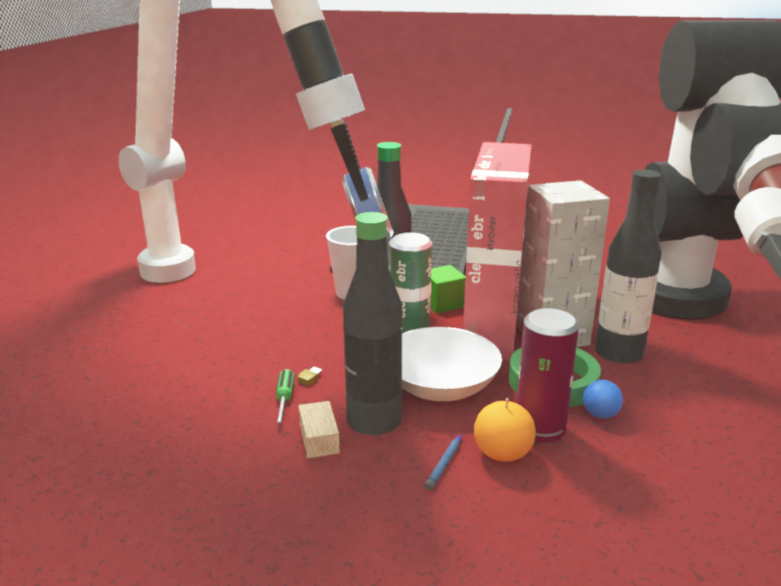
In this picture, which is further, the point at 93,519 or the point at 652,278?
the point at 652,278

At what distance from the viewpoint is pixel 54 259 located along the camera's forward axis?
1196 mm

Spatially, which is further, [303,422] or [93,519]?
[303,422]

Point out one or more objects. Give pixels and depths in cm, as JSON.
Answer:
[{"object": "block", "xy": [447, 289], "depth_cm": 101.1}, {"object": "ball", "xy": [603, 399], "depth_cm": 77.7}]

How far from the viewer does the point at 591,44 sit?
353.0cm

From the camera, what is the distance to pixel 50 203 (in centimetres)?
144.7

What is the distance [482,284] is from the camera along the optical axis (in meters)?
0.871

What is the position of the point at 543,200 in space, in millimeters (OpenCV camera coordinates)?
(179, -108, 865)

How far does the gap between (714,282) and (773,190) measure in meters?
0.285

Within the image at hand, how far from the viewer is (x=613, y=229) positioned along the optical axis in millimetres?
1315

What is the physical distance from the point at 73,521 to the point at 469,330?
477 millimetres

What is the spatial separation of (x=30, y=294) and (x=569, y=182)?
2.559ft

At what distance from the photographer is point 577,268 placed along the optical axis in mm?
887

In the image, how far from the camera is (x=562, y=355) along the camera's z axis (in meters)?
0.710

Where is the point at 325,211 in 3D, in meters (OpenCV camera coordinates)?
(-0.123, -0.156, 1.402)

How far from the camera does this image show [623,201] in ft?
4.761

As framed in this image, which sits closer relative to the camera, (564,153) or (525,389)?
(525,389)

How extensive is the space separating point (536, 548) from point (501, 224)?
14.14 inches
